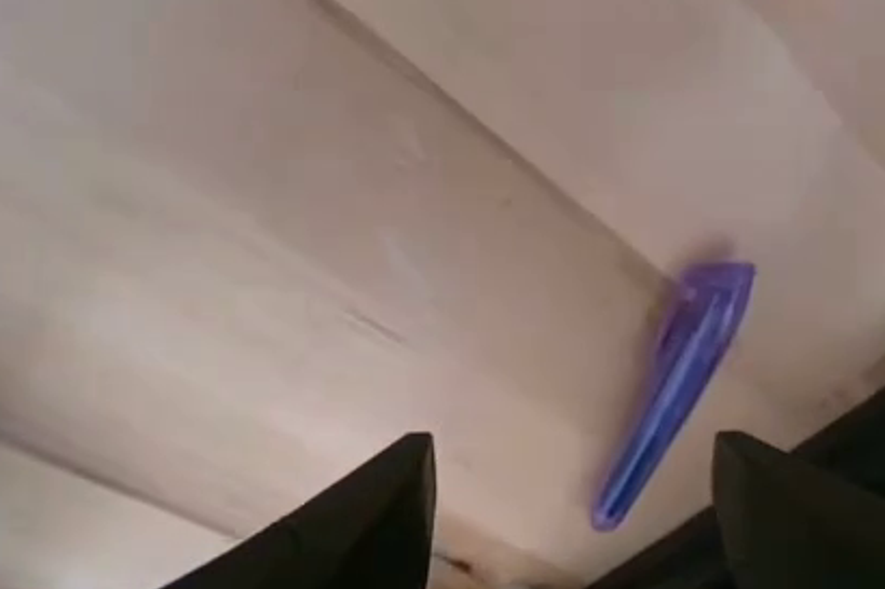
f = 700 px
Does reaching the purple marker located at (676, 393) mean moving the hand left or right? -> The side of the gripper that the purple marker located at (676, 393) is on is the right.
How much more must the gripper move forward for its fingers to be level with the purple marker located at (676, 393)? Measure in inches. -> Looking down the gripper's axis, the fingertips are behind the purple marker located at (676, 393) by 2.4 inches.
